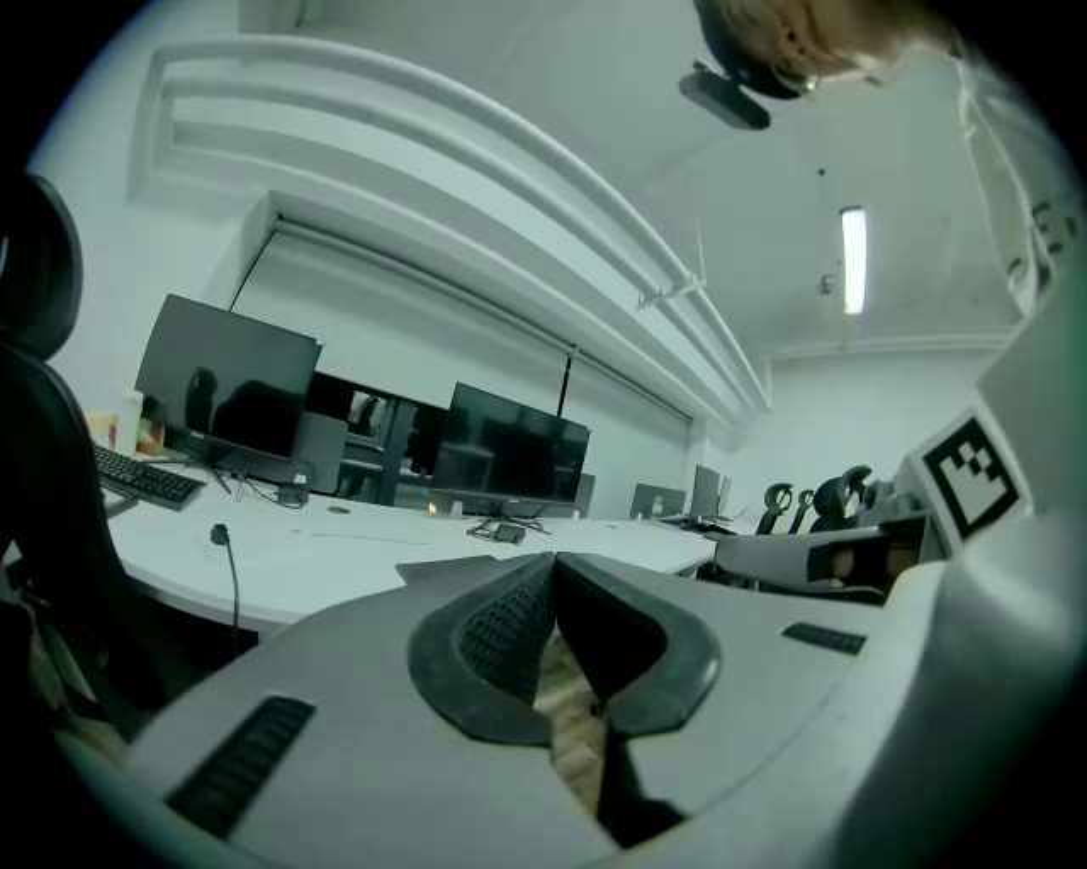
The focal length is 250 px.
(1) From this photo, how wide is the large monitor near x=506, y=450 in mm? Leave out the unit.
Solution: 343
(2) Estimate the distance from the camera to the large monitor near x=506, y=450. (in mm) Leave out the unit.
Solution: 893
